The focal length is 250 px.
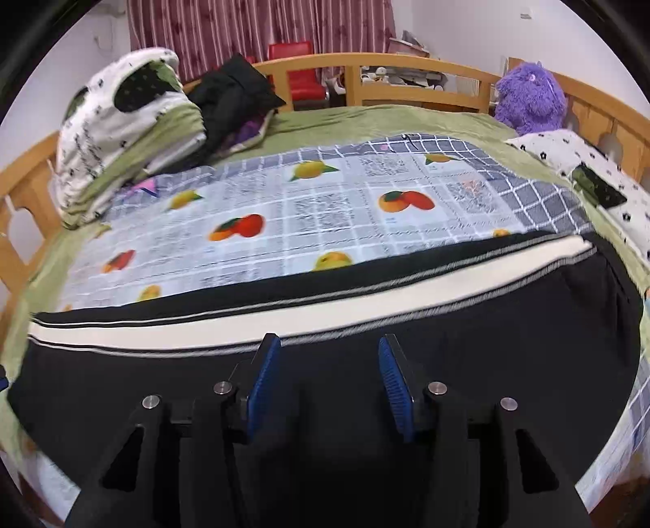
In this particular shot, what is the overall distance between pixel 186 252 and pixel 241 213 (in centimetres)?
10.1

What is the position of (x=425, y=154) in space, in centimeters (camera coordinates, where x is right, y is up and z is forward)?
(18.8, 23.9, 42.3)

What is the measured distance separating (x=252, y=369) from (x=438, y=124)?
924mm

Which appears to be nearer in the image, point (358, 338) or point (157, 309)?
point (358, 338)

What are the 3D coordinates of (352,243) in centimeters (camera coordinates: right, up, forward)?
(2.7, 4.0, 29.4)

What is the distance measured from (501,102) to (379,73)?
0.985 metres

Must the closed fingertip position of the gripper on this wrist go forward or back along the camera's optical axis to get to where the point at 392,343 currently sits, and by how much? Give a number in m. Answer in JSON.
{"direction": "back", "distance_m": 0.021}

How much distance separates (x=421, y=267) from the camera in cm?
23.0

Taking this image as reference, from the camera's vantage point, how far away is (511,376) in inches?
6.05

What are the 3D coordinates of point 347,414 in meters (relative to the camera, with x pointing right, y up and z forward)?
(0.012, -0.098, 0.160)

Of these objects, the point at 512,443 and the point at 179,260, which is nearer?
the point at 512,443

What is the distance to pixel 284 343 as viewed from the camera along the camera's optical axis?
20.0 cm

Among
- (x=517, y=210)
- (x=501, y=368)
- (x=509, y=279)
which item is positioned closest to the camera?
(x=501, y=368)

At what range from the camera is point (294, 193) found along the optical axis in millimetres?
370

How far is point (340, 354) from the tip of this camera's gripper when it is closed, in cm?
6.6

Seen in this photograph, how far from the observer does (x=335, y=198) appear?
353 millimetres

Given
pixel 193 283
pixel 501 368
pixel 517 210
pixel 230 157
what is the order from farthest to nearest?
pixel 230 157 → pixel 517 210 → pixel 193 283 → pixel 501 368

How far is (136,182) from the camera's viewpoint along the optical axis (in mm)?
471

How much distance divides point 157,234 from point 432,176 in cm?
47.8

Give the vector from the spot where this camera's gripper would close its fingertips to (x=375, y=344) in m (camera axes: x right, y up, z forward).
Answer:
(0.036, -0.017, 0.063)

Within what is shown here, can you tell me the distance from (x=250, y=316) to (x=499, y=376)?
22.1 cm

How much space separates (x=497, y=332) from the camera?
0.182 meters

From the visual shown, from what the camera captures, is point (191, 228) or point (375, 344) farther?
point (191, 228)

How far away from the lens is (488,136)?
655 mm

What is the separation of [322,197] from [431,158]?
240mm

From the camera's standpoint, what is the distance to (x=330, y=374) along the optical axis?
0.594ft

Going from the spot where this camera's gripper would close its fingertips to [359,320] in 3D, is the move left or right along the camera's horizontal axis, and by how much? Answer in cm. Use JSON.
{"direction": "right", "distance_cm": 2.4}
